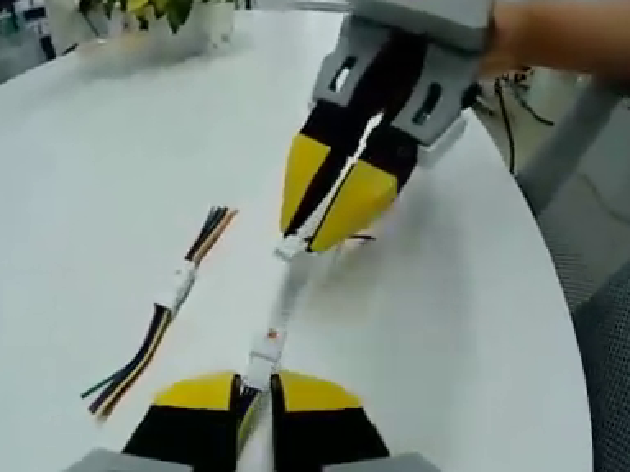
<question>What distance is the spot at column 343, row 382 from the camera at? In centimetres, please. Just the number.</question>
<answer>15.1</answer>
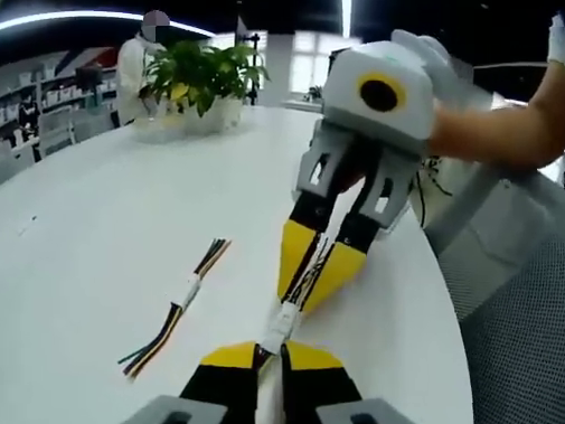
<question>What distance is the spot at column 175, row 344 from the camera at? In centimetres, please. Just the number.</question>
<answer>13.2</answer>
